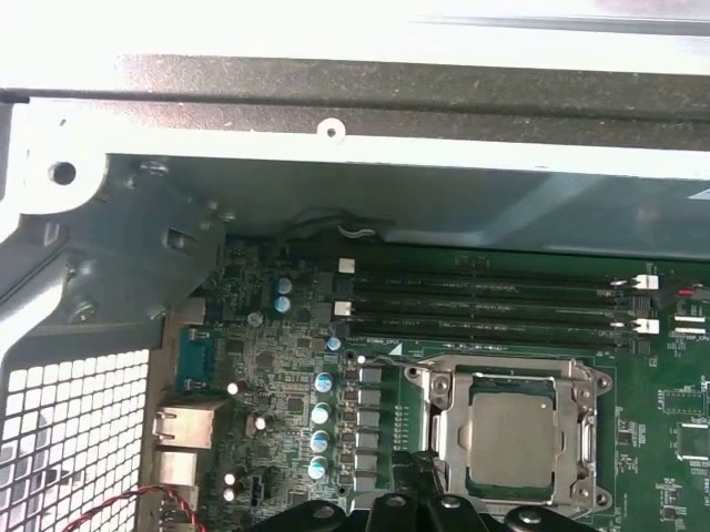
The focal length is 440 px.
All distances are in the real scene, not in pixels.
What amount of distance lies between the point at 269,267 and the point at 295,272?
0.014 metres

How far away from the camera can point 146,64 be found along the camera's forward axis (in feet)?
0.258

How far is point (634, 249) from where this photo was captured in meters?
0.208

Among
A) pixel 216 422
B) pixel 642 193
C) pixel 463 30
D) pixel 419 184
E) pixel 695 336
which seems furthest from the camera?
pixel 463 30

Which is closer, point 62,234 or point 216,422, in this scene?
point 62,234

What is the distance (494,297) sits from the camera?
0.722 ft

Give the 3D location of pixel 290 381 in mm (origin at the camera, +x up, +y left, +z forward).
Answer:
(-56, 33, 221)

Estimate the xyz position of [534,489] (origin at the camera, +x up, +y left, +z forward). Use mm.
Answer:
(-104, -85, 207)

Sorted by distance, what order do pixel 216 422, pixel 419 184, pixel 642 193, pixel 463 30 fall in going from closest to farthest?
pixel 642 193
pixel 419 184
pixel 216 422
pixel 463 30

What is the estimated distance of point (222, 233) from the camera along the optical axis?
188 millimetres

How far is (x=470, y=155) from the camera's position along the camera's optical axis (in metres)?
0.077

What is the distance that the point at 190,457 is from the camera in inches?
7.57

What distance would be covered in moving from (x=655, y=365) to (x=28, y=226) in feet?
0.840

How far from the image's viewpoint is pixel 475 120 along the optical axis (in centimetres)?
7.8

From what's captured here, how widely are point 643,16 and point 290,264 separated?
0.828 feet

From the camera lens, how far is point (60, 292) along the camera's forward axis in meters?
0.093

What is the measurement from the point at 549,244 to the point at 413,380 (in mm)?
91

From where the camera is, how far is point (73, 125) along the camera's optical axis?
0.263ft

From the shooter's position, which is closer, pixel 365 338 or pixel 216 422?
pixel 216 422

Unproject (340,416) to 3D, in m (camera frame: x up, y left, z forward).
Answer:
(-0.072, 0.008, 0.218)

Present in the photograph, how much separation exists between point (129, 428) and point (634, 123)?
19.2cm

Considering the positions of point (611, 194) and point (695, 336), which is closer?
point (611, 194)

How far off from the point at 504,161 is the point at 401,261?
14.7cm
